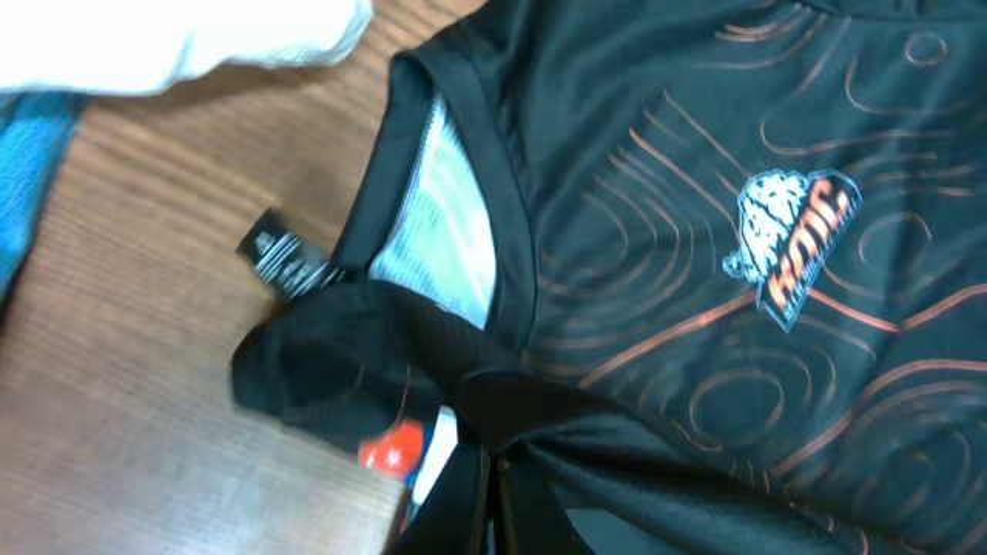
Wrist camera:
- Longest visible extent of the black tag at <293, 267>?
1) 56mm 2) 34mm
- 2) 34mm
